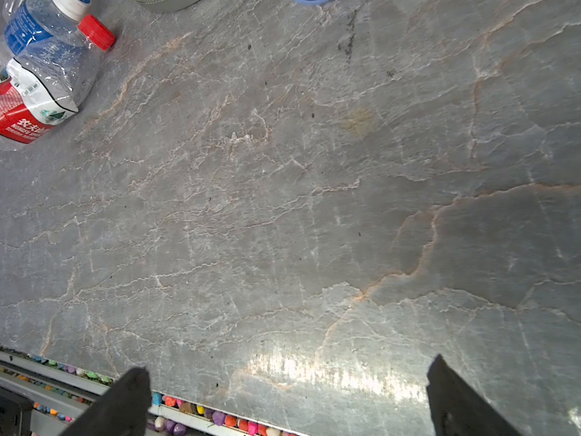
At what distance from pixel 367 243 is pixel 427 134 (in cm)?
7.1

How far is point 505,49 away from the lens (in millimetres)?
177

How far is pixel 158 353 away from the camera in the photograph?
0.291m

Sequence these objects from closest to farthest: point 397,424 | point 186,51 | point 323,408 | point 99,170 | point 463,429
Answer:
point 463,429 → point 397,424 → point 323,408 → point 186,51 → point 99,170

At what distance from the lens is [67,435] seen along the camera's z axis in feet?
0.243

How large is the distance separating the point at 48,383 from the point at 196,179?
320 millimetres

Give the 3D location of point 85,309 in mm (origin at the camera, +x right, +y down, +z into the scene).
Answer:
(-213, 89, 346)

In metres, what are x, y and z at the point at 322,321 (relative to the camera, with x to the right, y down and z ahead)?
(0.021, 0.063, 0.220)

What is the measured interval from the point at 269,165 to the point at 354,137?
0.067 metres

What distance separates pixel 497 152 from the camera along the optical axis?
0.177 metres

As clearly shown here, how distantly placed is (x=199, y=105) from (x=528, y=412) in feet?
0.963

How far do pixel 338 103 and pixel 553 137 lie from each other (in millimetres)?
121

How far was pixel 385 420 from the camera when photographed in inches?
7.86

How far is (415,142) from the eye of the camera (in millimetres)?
197

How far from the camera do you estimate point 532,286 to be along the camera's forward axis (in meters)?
0.168

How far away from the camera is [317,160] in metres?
0.228

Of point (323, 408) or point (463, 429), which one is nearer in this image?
point (463, 429)

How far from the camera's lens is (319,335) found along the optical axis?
0.221 metres

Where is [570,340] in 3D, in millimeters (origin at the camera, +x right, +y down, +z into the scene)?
(133, 54, 161)

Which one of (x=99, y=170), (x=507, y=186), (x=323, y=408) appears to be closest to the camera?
(x=507, y=186)

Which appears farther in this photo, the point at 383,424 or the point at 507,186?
the point at 383,424

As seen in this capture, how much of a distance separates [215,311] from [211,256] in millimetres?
41

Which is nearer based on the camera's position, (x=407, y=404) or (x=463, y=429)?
(x=463, y=429)
